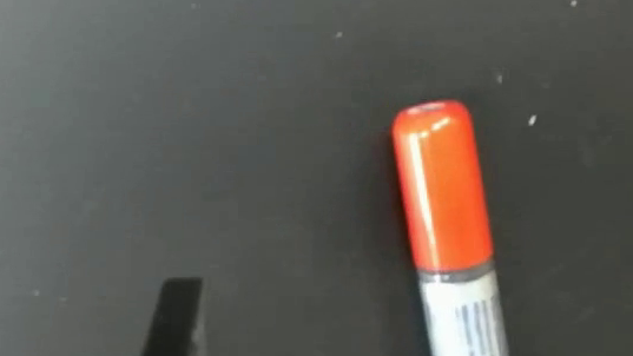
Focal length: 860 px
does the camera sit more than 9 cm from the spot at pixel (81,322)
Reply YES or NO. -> YES
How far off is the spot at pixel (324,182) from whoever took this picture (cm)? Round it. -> around 21 cm
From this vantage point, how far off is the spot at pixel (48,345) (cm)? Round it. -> around 20 cm
